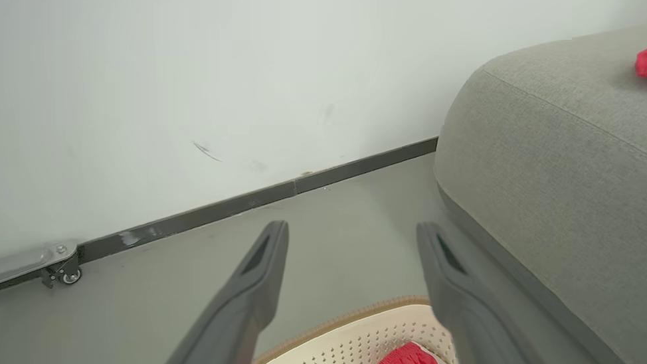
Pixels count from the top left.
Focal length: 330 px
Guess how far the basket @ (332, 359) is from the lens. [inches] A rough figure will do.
~17 in

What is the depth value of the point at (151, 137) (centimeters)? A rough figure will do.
~63 cm

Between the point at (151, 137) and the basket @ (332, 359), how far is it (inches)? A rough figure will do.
~20 in

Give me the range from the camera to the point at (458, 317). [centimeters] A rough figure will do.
~7 cm

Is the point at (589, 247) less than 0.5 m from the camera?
yes

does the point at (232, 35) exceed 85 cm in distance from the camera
no

